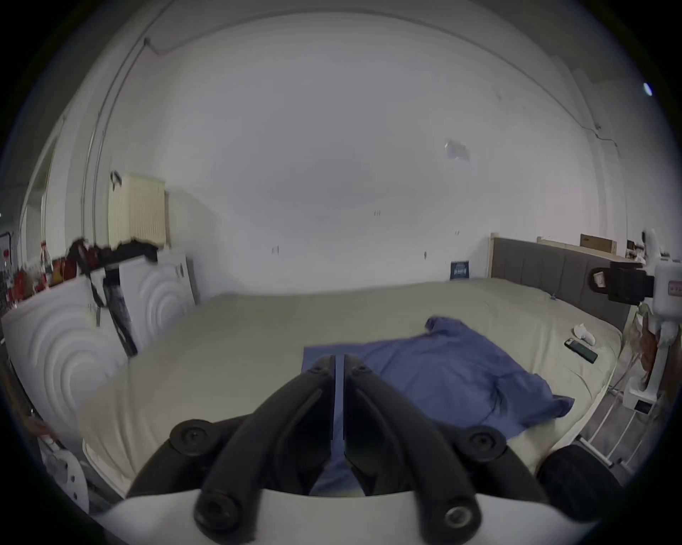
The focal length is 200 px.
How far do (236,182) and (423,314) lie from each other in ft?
4.211

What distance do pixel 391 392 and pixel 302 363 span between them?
0.519 metres

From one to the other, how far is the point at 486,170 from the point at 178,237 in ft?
7.772

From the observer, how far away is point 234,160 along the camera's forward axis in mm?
1035

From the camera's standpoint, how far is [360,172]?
3.735ft

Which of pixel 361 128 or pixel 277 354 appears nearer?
pixel 277 354

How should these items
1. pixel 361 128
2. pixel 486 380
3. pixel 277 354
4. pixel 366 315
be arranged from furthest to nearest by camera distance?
pixel 361 128, pixel 366 315, pixel 277 354, pixel 486 380

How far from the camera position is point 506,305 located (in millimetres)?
772

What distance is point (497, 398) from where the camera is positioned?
1.058 feet

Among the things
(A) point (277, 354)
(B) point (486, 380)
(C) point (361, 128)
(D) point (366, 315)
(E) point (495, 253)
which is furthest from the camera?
(E) point (495, 253)

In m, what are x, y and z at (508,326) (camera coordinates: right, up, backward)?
(0.662, -0.213, -0.604)

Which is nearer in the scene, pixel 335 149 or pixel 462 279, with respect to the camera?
pixel 335 149

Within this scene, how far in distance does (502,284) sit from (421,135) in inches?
45.39

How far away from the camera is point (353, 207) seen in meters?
1.181

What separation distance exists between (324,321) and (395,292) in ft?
1.634

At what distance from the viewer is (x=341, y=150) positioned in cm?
109.5

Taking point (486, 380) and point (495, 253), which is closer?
point (486, 380)

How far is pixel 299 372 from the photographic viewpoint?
19.36 inches

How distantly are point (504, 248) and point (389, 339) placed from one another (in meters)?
1.184

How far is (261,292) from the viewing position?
1235 mm

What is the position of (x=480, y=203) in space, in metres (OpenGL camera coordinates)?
(1.074, 0.541, -1.255)

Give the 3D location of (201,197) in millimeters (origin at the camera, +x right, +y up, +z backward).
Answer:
(-918, 501, -1060)

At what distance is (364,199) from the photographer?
1177mm
